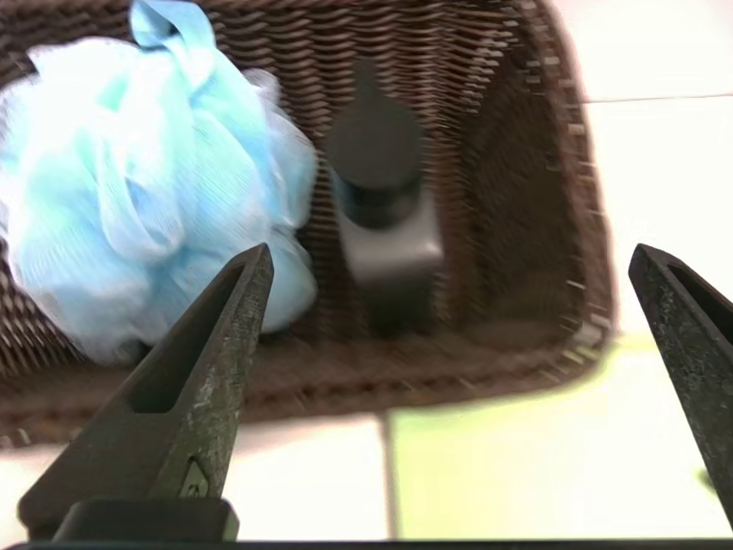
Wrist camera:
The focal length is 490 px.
Prompt: farther from camera: point column 724, row 320 or the bottle at column 384, row 206?
Response: the bottle at column 384, row 206

Prompt: Find the depth of point column 60, row 286. Report lengths in millimetres. Say it as you would aloud.
Response: one hundred eighty-eight millimetres

Prompt: Measure the straight-line distance from the bottle at column 384, row 206 to the pouf at column 137, row 191. Report lengths in millimetres. Say it as you would aloud.
Response: eighty-nine millimetres

Prompt: How far is point column 502, row 160 from where the picture was taken? Report lengths in millimetres. Say it as you would aloud.
Response: two hundred fifty-nine millimetres

Prompt: Give me the depth of the pouf at column 137, row 191. Report lengths in millimetres. Say it as you would aloud.
Response: one hundred eighty-one millimetres

Prompt: How far away from the viewer does point column 669, row 92 sit? Report lengths in millimetres. Say it as you would aloud.
Response: three hundred twenty millimetres

